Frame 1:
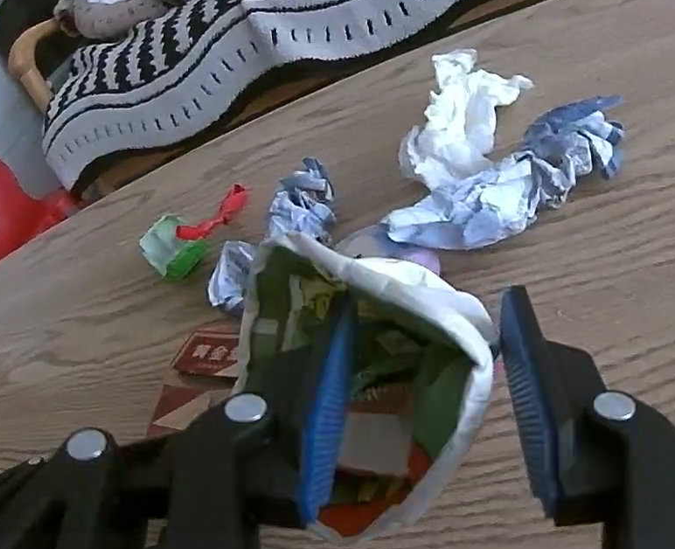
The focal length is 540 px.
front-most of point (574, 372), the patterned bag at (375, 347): Point (574, 372)
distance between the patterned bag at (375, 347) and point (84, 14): 127.9 centimetres
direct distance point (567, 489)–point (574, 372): 2.6 centimetres
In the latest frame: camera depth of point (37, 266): 54.1 centimetres
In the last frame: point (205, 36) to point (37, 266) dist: 52.5 centimetres
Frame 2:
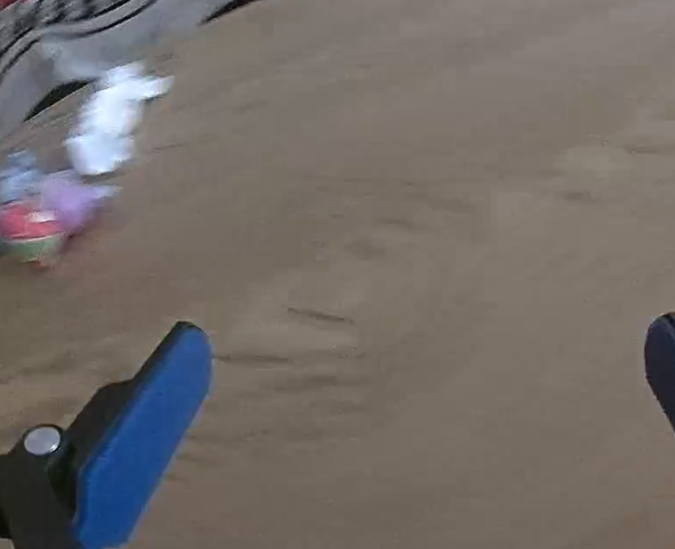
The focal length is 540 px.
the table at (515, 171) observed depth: 24.3 centimetres
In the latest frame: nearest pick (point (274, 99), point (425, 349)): Point (425, 349)
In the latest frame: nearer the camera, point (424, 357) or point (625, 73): Point (424, 357)
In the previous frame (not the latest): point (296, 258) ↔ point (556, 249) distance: 13.3 centimetres
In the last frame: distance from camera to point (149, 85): 41.6 centimetres
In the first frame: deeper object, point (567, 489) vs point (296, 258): Point (296, 258)
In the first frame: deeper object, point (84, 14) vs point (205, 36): Point (84, 14)
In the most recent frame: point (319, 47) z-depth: 38.9 centimetres
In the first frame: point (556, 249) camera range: 21.7 centimetres
